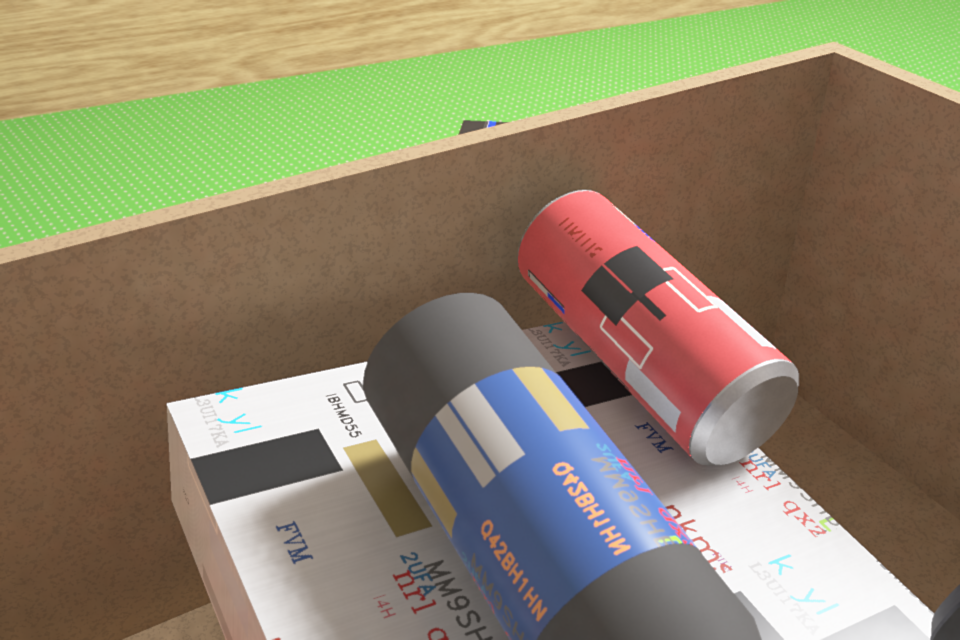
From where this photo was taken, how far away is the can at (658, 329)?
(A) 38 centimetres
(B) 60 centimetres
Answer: A
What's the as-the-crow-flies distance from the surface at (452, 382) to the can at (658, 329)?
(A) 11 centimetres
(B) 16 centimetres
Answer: A
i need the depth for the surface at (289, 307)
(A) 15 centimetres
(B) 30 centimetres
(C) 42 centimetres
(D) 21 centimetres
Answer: C
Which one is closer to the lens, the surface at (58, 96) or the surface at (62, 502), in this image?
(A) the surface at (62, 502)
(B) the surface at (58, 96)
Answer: A
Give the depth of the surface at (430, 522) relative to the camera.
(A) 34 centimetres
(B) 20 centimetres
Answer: A
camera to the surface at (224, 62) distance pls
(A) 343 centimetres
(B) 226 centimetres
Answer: A
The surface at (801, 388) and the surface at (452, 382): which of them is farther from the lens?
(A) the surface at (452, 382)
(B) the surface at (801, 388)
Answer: B
